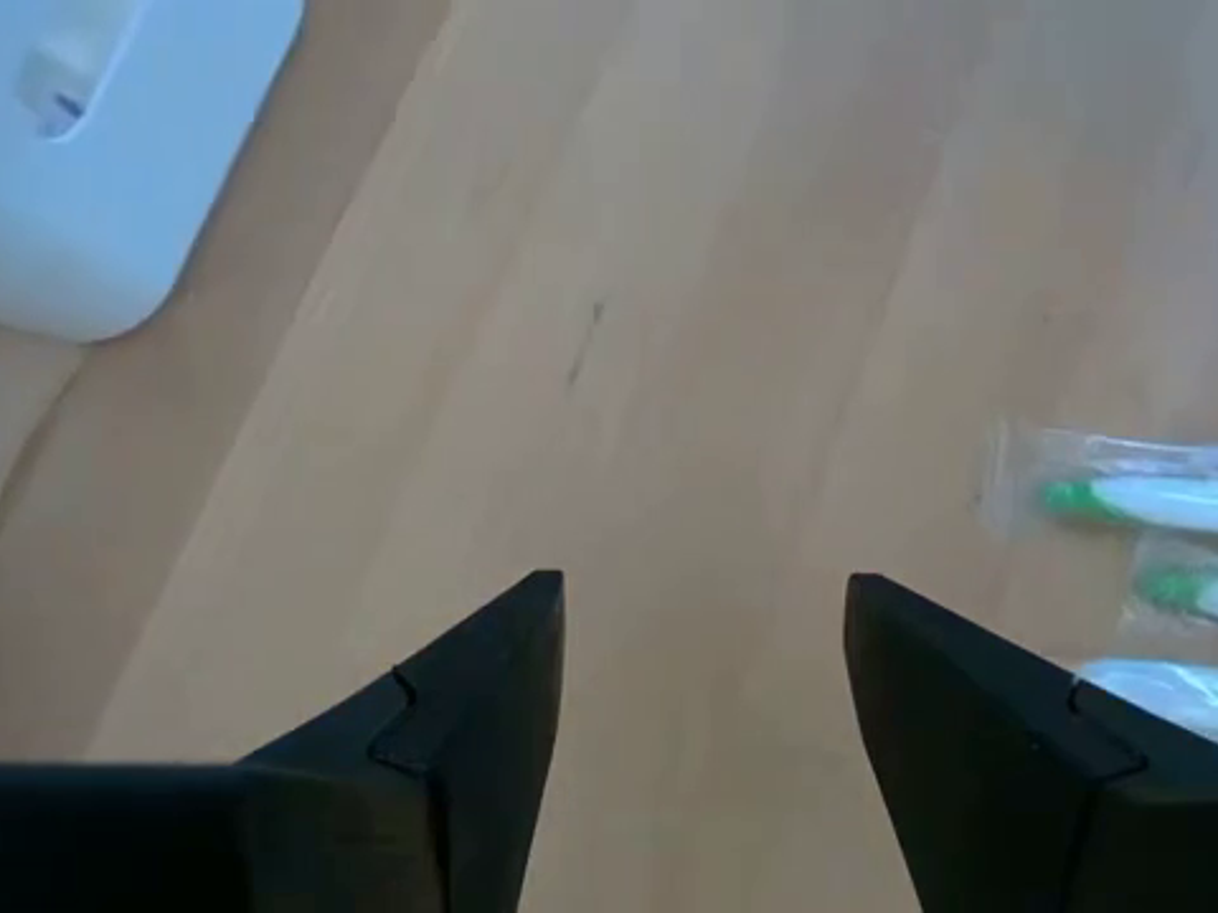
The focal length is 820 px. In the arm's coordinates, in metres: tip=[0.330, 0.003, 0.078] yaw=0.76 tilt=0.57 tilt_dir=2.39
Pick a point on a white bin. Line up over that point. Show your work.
White bin: at (19, 216)
Going straight down, the gripper lands at: (684, 626)
Error right in the picture ~ -0.131 m
Error up in the picture ~ 0.078 m
Picture right, in the arm's axes = (cos(yaw), sin(yaw)) = (cos(0.76), sin(0.76)) = (0.725, 0.689)
Picture up, in the arm's axes = (-sin(yaw), cos(yaw)) = (-0.689, 0.725)
Move = error right * picture right + error up * picture up = -0.131 * (0.725, 0.689) + 0.078 * (-0.689, 0.725) = (-0.149, -0.034) m
Goal = tip + move = (0.330, 0.003) + (-0.149, -0.034) = (0.181, -0.031) m
Length of the move = sqrt((-0.149)**2 + (-0.034)**2) = 0.153 m
Lined up before moving (within 0.02 m)? 0.153 >= 0.02, so no
